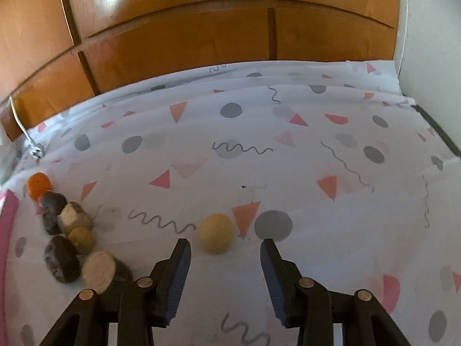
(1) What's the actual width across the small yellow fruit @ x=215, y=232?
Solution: 2.5 centimeters.
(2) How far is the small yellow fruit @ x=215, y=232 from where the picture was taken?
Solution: 14.1 centimeters.
